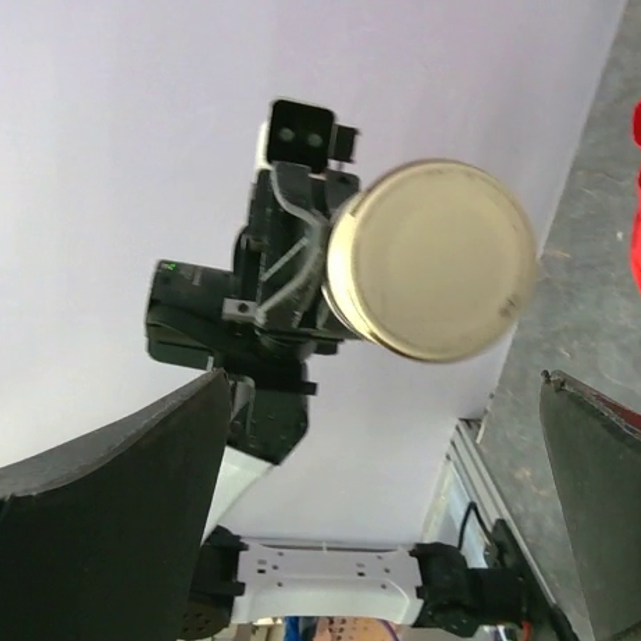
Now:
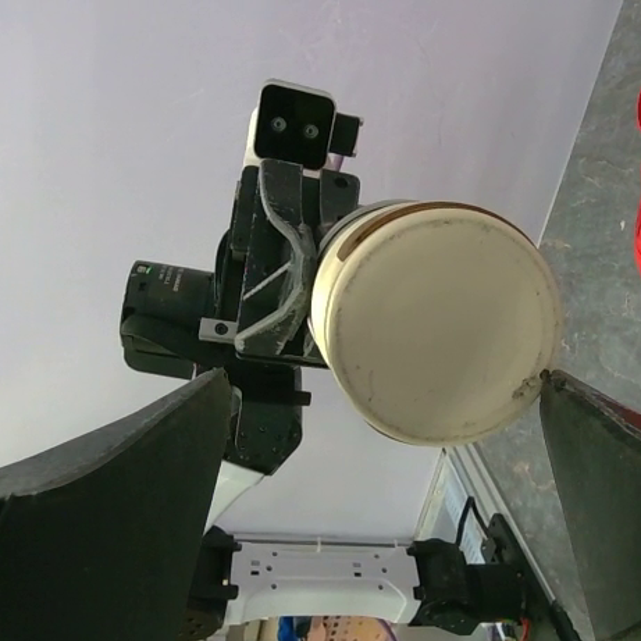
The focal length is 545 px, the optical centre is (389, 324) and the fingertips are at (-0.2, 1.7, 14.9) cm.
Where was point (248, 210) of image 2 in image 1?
[262, 205]
